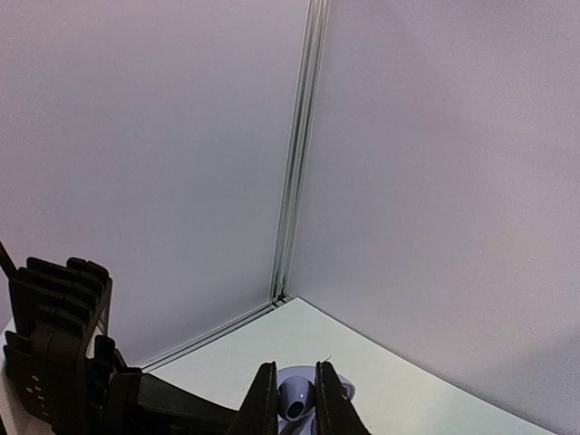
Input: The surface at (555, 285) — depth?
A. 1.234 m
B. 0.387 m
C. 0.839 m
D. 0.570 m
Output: B
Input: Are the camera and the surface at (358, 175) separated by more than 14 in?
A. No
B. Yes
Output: B
